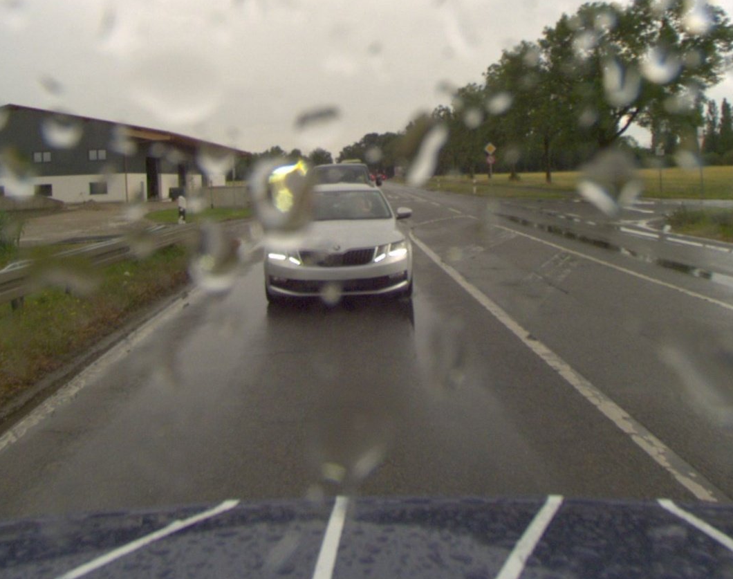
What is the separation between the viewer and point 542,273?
10.1 m

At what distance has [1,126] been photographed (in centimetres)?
6203

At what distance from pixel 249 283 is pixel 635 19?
36308mm

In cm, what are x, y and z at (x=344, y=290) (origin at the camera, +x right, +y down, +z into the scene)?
(-24, -2, 696)

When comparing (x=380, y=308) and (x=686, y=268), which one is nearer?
(x=380, y=308)

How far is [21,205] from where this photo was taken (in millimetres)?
49573

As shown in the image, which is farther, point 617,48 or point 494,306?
point 617,48

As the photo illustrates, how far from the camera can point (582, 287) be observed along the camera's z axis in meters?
8.99

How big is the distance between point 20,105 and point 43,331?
6559cm

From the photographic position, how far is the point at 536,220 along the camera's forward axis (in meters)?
20.6

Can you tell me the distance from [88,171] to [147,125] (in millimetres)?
8112

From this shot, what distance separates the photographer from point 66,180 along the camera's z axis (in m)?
63.3

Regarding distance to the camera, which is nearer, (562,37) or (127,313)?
(127,313)

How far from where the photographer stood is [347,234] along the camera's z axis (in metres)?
7.69

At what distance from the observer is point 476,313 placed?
294 inches

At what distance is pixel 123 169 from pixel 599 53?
4761cm

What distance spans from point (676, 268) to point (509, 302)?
3.98m

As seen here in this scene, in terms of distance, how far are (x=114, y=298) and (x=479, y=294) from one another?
15.6ft

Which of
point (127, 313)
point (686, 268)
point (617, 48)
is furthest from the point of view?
point (617, 48)

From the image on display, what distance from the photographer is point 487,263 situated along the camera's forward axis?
1128cm

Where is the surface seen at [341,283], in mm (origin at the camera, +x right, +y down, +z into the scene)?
(-291, -89, 7135)

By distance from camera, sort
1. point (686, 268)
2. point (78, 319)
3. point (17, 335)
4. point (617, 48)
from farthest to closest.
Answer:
point (617, 48) → point (686, 268) → point (78, 319) → point (17, 335)

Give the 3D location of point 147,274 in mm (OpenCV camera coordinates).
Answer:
(-3564, -258, 10188)
